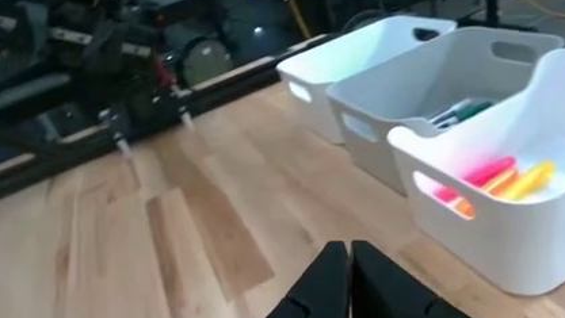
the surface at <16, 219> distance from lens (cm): 59.8
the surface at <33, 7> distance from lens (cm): 50.4
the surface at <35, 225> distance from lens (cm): 56.7
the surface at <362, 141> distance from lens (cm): 40.9
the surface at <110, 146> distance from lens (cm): 71.6
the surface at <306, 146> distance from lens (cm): 53.1
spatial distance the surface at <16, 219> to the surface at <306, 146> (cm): 40.0
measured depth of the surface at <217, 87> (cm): 79.4
